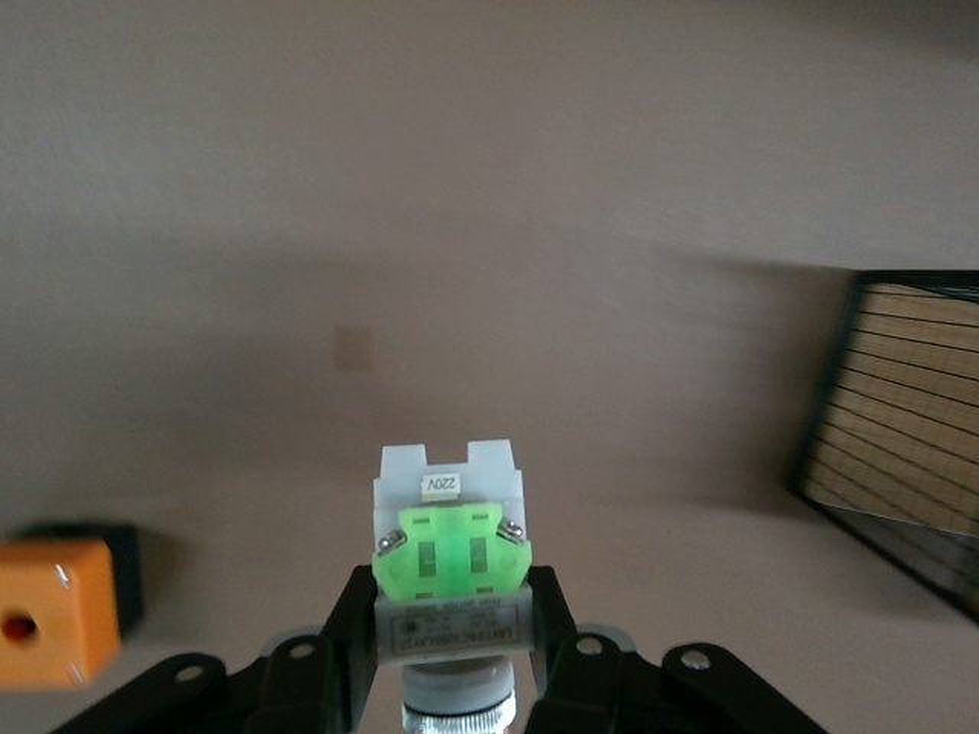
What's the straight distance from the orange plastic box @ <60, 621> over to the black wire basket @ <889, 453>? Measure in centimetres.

50.3 centimetres.

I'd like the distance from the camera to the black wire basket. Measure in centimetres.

35.4 centimetres.

